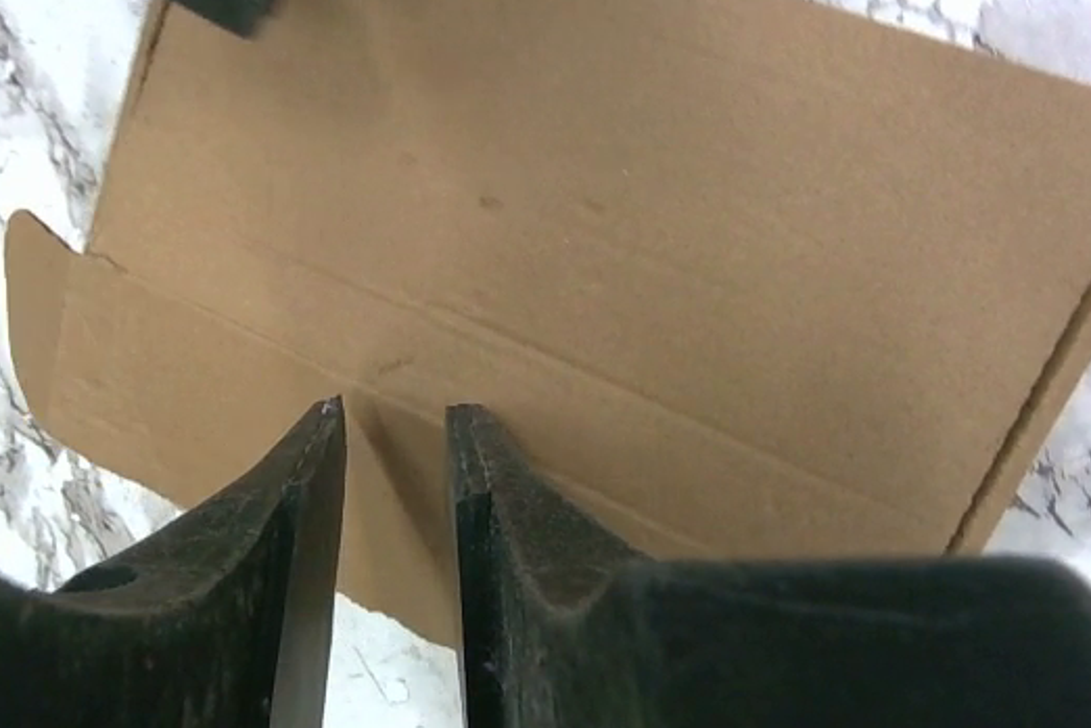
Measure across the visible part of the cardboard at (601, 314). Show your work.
Actual size ≈ 18.1 cm
Edges: (109, 166), (1037, 446)
Size in pixels = √((1037 - 109)² + (446 - 166)²) = 969 px
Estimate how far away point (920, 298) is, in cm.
13.0
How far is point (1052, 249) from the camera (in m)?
0.124
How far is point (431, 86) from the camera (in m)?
0.153
